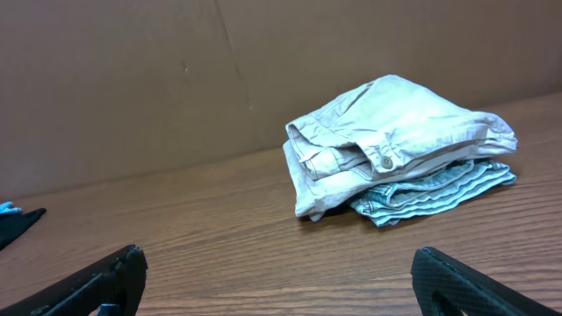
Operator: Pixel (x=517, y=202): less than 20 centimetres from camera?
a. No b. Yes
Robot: a.
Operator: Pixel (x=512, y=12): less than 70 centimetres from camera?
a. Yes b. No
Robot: a.
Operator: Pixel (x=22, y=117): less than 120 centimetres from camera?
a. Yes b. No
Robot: a.
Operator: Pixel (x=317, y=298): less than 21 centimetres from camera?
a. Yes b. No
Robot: b.
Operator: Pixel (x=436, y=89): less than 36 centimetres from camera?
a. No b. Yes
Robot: a.
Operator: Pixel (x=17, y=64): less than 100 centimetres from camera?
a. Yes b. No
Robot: a.
